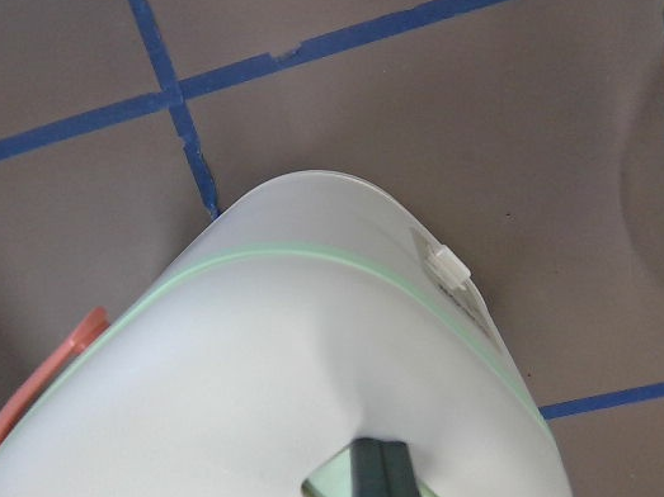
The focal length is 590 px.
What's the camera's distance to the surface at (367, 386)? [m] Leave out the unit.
0.155
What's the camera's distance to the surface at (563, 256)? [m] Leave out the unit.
0.317
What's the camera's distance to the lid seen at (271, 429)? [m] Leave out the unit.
0.156
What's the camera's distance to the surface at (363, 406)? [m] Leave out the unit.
0.155
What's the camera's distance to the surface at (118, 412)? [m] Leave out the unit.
0.157
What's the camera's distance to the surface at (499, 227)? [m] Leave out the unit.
0.314
